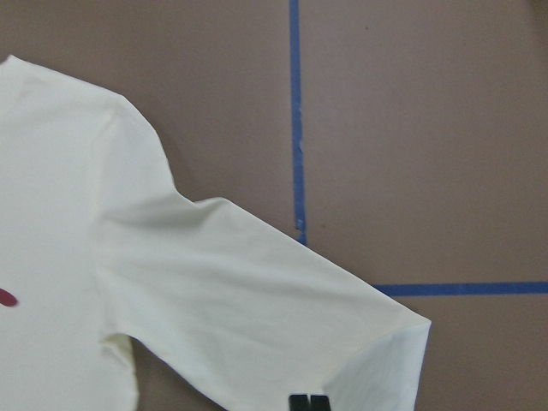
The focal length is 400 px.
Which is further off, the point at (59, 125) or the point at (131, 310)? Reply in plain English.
Of the point at (59, 125) and the point at (131, 310), the one with the larger depth is the point at (59, 125).
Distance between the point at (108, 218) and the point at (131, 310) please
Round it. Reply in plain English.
The point at (131, 310) lies at a distance from the point at (108, 218) of about 0.09 meters.
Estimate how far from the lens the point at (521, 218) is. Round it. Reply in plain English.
The z-distance from the camera to the point at (521, 218) is 0.35 meters.
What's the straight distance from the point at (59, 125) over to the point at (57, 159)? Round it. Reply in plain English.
The distance of the point at (59, 125) from the point at (57, 159) is about 0.04 meters.
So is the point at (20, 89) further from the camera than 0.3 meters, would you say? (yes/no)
yes
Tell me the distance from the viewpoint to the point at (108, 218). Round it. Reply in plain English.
Looking through the camera, the point at (108, 218) is about 0.36 meters away.
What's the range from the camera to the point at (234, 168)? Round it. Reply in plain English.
The camera depth at the point at (234, 168) is 0.37 meters.
